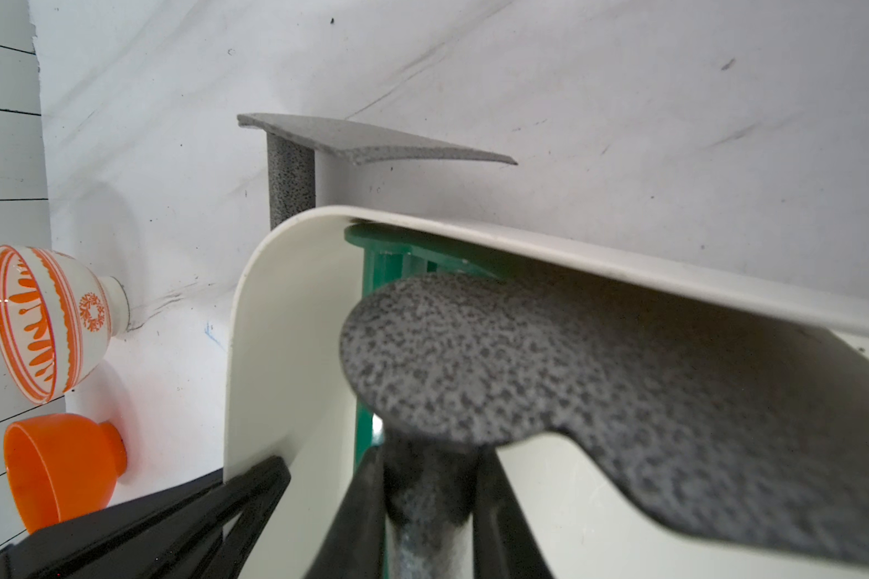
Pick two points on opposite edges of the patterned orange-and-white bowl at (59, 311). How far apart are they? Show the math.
True size ≈ 9.5 cm
Edges: (42, 248), (79, 380)
Size in pixels = √((79 - 42)² + (380 - 248)²) = 137 px
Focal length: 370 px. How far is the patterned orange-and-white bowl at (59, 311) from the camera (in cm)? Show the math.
Distance from the camera = focal length × true size / size in pixels = 370 × 9.5 / 137 = 25.7 cm
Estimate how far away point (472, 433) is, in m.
0.067
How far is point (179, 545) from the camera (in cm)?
12.4
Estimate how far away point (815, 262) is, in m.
0.118
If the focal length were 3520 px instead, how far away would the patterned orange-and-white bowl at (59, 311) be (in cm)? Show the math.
Distance from the camera = focal length × true size / size in pixels = 3520 × 9.5 / 137 = 244.1 cm
